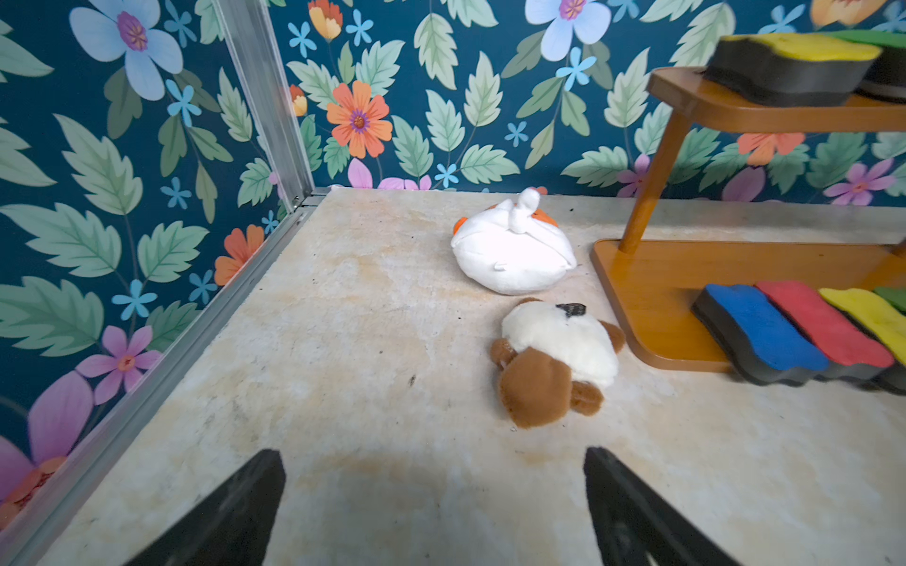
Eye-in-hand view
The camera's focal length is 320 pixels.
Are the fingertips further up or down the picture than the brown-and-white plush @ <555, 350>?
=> In the picture, the fingertips appear further down.
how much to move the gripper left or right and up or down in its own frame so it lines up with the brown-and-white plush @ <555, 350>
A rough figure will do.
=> To center the brown-and-white plush @ <555, 350> on the tool axis, the gripper moves 7 cm right and 4 cm down.
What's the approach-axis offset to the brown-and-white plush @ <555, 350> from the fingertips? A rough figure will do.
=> About 10 cm, forward only.
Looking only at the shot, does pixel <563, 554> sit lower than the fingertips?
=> Yes.
